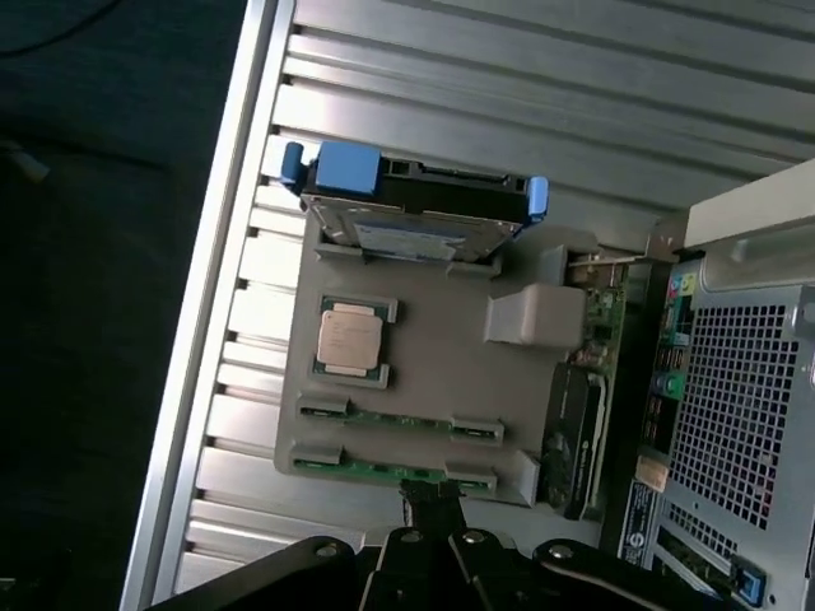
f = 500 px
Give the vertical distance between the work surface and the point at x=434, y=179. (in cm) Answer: 15.6 cm
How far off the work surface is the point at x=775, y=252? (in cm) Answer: 11.5 cm
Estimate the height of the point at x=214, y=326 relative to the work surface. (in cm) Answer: 0.0 cm
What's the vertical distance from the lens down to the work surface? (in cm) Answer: 37.7 cm
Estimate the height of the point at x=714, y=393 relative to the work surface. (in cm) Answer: 8.2 cm
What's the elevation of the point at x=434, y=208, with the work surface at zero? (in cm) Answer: 15.6 cm
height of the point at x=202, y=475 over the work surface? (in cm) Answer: 0.0 cm
